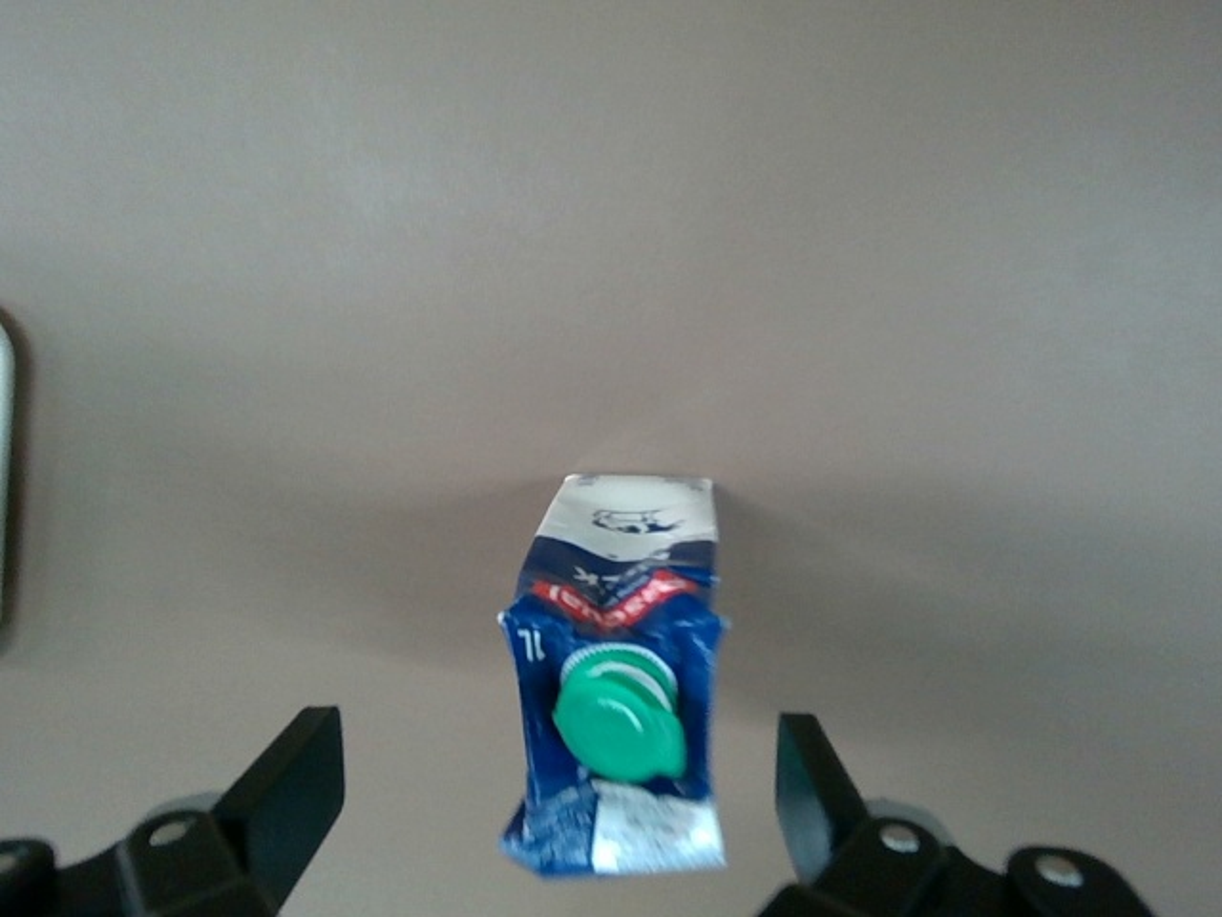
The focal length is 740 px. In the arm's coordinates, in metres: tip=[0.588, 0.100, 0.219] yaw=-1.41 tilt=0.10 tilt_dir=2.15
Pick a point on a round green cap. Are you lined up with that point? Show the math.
Round green cap: pixel (617, 721)
Going straight down, the gripper lands at: (580, 684)
Offset right in the image ≈ 0.010 m
Offset up in the image ≈ -0.009 m
Image right, in the arm's axes = (cos(yaw), sin(yaw)) = (cos(-1.41), sin(-1.41)) = (0.160, -0.987)
Image up, in the arm's axes = (-sin(yaw), cos(yaw)) = (0.987, 0.160)
Move = offset right × image right + offset up × image up = 0.010 × (0.160, -0.987) + (-0.009) × (0.987, 0.160) = (-0.007, -0.011) m
New position = tip + move = (0.588, 0.100) + (-0.007, -0.011) = (0.581, 0.089) m
Distance to move = √((-0.007)² + (-0.011)²) = 0.013 m
Lined up (within 0.02 m)? 0.013 < 0.02, so yes
